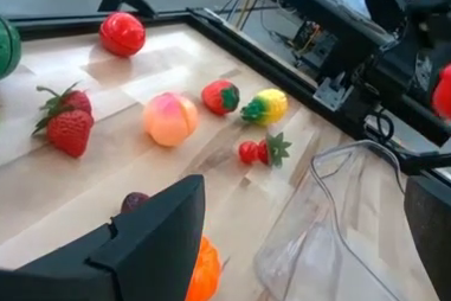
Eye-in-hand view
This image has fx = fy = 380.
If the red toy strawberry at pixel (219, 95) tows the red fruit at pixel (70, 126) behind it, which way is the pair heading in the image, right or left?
Right.
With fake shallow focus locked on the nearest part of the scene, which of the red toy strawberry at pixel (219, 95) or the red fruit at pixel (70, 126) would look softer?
The red toy strawberry.
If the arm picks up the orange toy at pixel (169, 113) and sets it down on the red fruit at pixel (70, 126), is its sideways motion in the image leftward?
Yes.
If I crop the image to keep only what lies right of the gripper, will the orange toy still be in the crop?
No.
